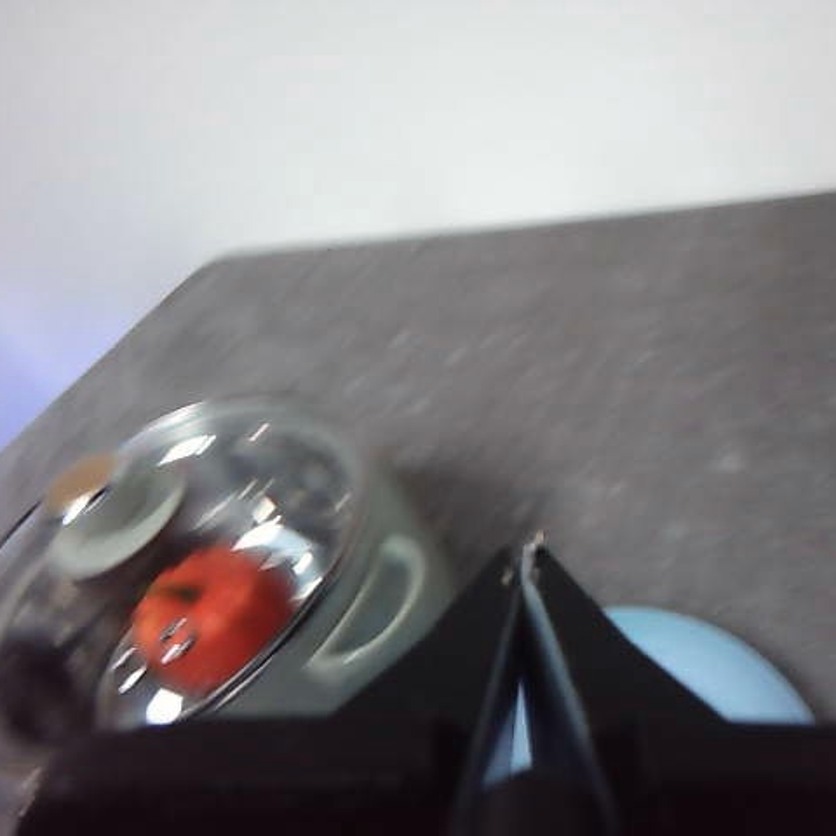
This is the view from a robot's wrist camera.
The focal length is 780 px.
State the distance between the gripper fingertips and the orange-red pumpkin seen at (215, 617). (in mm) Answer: The orange-red pumpkin seen at (215, 617) is 325 millimeters away.
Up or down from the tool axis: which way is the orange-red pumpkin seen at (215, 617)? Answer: For pointing at the orange-red pumpkin seen at (215, 617), the required vertical shift in the gripper frame is down.
